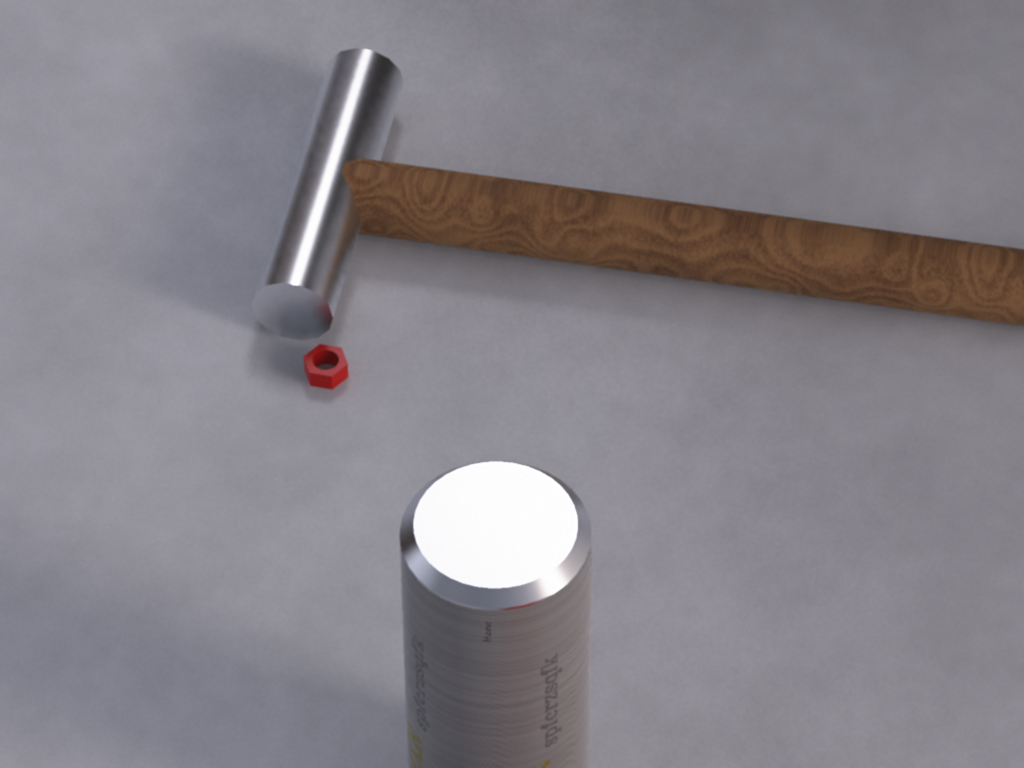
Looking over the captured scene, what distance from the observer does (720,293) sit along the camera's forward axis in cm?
149.0

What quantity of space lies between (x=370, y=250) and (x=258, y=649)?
171 millimetres

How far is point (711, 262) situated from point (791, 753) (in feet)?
0.618

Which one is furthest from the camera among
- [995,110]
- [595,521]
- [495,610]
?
[995,110]

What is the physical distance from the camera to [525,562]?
1240 mm

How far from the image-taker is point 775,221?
1.476 meters

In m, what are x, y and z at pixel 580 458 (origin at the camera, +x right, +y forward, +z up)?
(0.022, 1.442, -0.024)

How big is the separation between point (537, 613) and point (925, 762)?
0.176 m

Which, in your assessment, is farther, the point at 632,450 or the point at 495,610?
the point at 632,450

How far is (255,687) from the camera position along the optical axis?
1.381m

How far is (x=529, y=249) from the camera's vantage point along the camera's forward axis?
4.877 ft

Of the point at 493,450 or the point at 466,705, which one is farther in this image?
the point at 493,450

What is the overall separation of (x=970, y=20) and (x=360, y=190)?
23.4cm

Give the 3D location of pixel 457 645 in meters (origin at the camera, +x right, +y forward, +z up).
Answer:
(-0.015, 1.250, -0.072)

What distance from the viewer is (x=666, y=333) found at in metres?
1.478

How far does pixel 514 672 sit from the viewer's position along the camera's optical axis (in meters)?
1.256

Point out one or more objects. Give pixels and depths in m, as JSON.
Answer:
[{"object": "hammer", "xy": [581, 227], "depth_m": 1.479}]

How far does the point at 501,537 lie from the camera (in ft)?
4.088
